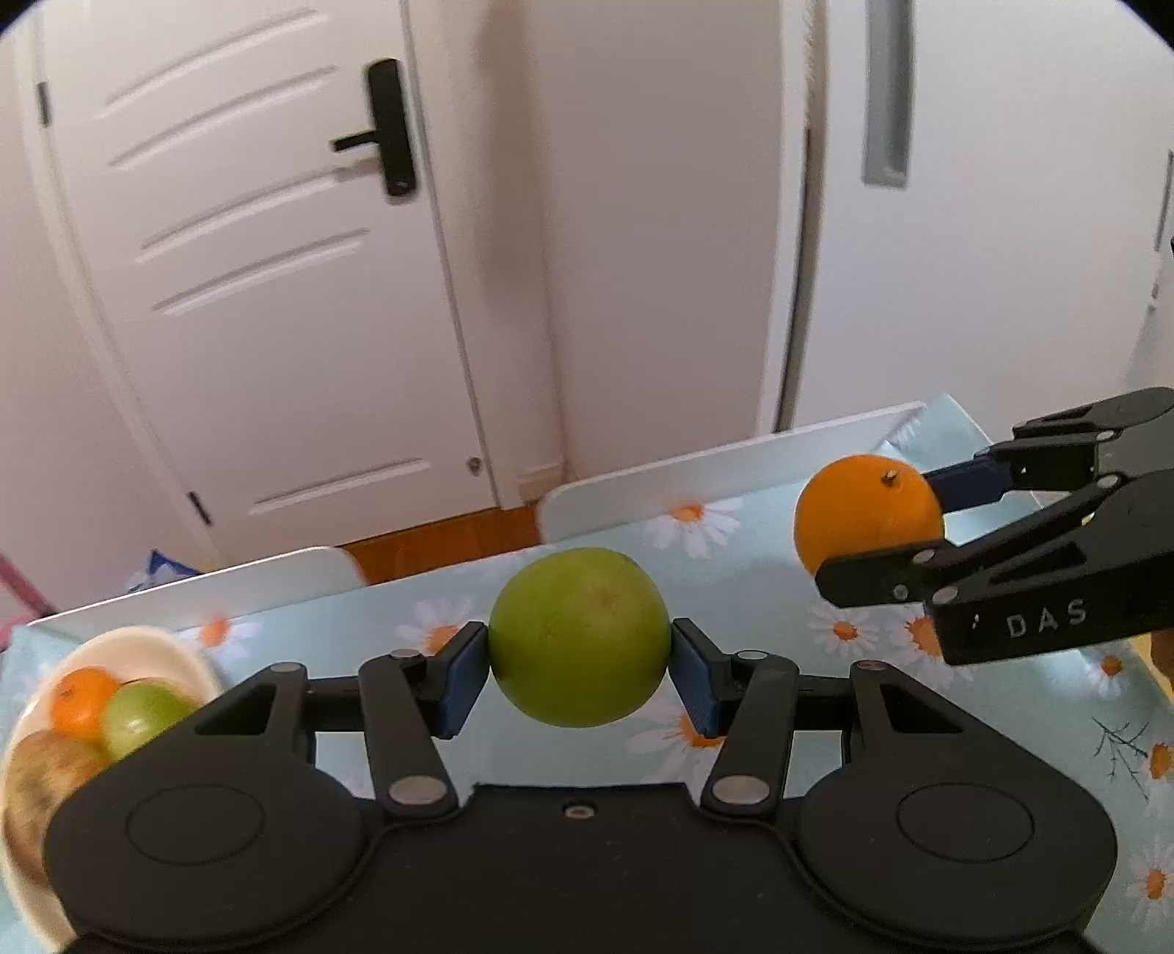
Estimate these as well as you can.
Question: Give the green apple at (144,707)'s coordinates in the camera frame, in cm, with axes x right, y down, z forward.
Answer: (-19.4, 8.8, 17.4)

